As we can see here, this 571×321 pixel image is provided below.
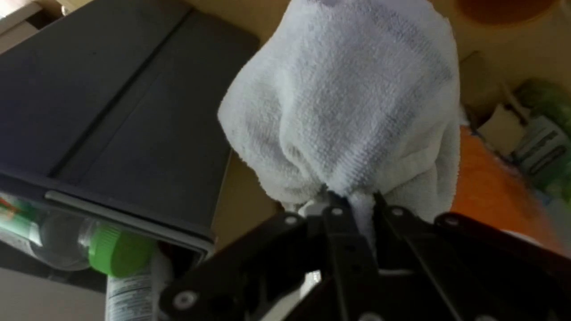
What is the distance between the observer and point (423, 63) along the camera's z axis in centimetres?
13.0

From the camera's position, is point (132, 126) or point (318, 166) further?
point (132, 126)

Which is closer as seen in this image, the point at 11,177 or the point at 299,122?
the point at 299,122

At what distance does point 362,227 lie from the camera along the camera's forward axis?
13.4 centimetres

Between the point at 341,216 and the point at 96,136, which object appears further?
the point at 96,136

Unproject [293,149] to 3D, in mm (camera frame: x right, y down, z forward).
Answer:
(2, -5, 142)

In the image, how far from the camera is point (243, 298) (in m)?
0.09

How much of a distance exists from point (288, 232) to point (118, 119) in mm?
219

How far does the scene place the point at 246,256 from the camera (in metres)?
0.10

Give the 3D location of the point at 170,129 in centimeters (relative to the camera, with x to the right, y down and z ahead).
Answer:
(-10.3, -2.8, 28.6)

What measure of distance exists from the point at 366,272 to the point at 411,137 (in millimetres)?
70

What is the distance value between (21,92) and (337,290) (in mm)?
287

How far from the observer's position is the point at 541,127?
16.90 inches

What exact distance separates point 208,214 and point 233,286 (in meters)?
0.17

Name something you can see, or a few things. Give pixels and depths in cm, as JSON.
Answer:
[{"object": "white terry towel", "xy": [357, 102], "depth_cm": 13.2}]

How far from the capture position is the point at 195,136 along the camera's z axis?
0.29 m

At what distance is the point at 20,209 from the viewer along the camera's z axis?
24.4 cm

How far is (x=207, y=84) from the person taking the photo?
34.7 cm
